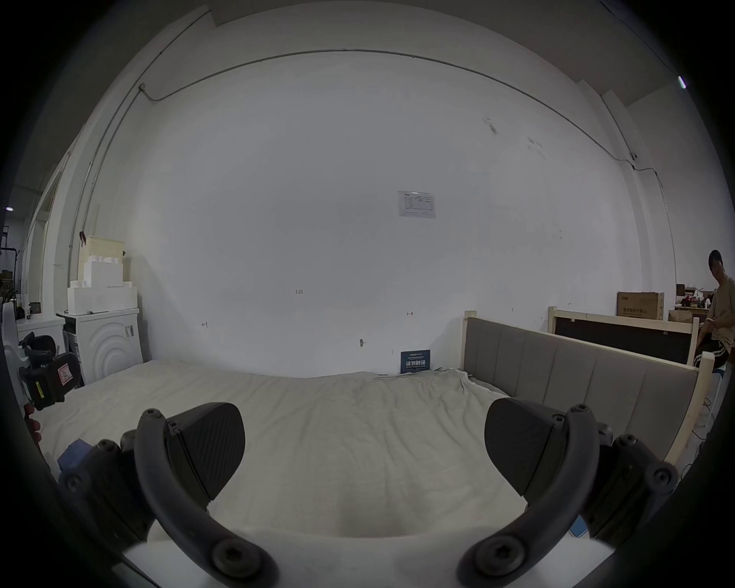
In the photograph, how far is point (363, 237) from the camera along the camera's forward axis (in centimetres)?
118.3

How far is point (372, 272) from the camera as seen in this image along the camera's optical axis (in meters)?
1.191

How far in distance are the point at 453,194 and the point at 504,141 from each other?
0.836 m

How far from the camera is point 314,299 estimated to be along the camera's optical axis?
1.166 m

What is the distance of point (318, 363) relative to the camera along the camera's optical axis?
3.838ft

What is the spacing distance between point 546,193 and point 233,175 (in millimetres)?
2390

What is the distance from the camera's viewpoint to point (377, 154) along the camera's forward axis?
3.858 feet

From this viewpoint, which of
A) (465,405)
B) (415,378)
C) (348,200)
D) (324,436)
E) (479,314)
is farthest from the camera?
(479,314)

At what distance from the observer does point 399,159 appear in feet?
3.899

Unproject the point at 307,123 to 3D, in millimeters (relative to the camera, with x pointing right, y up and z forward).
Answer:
(-407, 1146, 1130)

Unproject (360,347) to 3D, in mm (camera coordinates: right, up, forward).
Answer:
(-44, -295, 1190)

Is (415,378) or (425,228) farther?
(425,228)

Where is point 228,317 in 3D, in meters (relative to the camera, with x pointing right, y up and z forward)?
(-0.829, -0.134, 1.123)

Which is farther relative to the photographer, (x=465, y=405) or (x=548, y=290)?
(x=548, y=290)

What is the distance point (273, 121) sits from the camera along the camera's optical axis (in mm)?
1107

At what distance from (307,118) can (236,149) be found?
1.740 ft

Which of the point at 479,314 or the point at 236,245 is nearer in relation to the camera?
the point at 236,245

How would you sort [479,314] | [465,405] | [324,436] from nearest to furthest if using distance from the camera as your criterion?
[324,436] < [465,405] < [479,314]

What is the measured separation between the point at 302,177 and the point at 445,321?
121.4 centimetres

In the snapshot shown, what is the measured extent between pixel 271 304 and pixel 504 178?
1.806 m

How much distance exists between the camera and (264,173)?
1.120 meters

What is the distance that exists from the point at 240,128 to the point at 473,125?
1.753 m

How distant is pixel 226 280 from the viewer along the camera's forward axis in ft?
3.671
